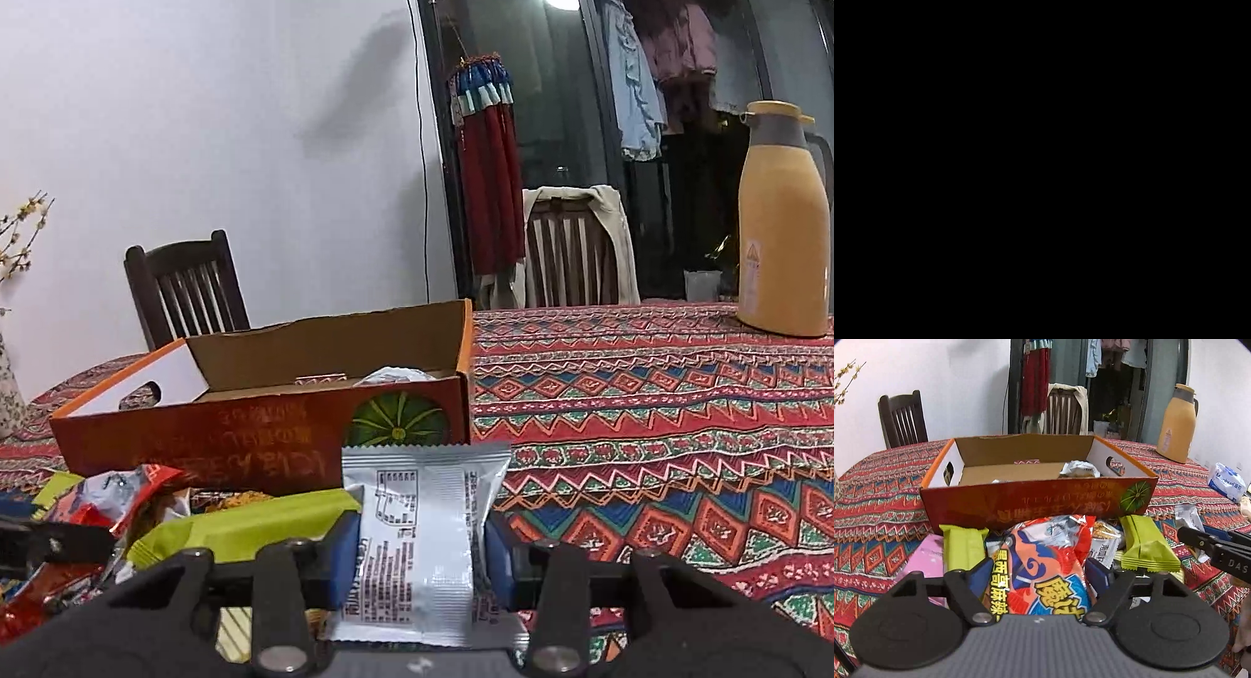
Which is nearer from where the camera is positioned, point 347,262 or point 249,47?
point 249,47

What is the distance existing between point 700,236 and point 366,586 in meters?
3.844

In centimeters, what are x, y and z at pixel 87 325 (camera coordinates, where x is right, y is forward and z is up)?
(-68.4, 80.4, 5.6)

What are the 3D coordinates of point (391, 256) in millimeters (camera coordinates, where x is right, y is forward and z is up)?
(-109, 1992, 355)

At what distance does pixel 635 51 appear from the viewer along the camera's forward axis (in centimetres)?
205.2

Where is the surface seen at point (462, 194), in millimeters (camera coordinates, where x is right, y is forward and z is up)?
(160, 1605, 515)

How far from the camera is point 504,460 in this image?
15.1cm

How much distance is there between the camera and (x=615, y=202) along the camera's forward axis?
1504 mm

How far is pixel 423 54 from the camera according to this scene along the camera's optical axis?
1.752 meters

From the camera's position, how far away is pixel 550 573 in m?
0.077

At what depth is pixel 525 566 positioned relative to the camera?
0.089 meters

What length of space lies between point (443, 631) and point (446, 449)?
62 millimetres

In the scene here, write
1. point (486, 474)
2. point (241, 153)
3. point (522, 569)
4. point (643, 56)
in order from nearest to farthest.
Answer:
point (522, 569) → point (486, 474) → point (241, 153) → point (643, 56)

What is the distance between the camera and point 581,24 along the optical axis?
1.723 meters

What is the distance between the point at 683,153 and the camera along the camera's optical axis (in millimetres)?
2938

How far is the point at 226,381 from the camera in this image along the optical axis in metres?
0.503

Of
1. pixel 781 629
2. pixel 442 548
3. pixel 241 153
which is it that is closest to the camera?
pixel 781 629

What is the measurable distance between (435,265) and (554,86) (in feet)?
3.320

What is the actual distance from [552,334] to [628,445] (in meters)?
0.290

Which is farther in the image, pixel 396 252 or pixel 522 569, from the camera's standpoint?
pixel 396 252

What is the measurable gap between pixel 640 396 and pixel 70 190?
1.058 m

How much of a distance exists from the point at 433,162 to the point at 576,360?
5.360 ft
